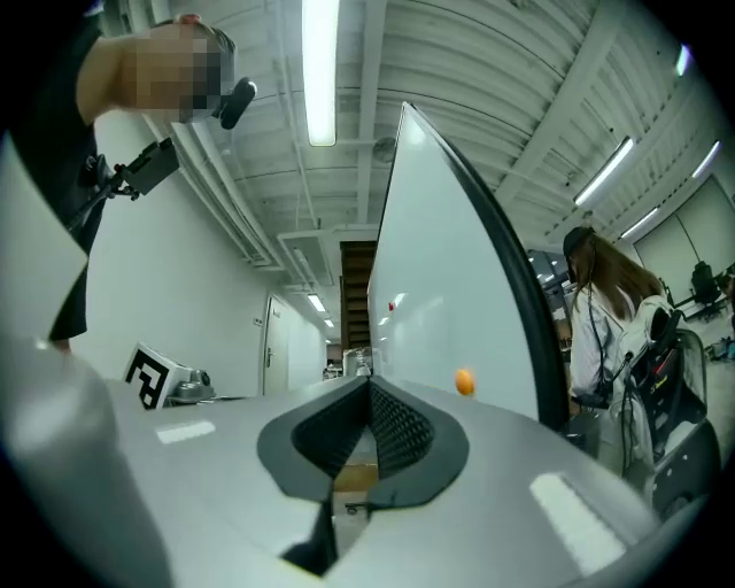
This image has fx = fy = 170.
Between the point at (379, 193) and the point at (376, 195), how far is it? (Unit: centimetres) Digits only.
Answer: 5
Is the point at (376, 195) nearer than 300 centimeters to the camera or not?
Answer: yes
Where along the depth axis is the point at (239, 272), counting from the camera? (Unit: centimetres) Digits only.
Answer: 202
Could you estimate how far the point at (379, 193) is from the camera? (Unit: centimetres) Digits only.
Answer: 173
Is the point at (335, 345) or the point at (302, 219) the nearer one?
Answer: point at (302, 219)
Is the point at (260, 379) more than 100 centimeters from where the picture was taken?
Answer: yes
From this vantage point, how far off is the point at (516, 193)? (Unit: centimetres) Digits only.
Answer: 141
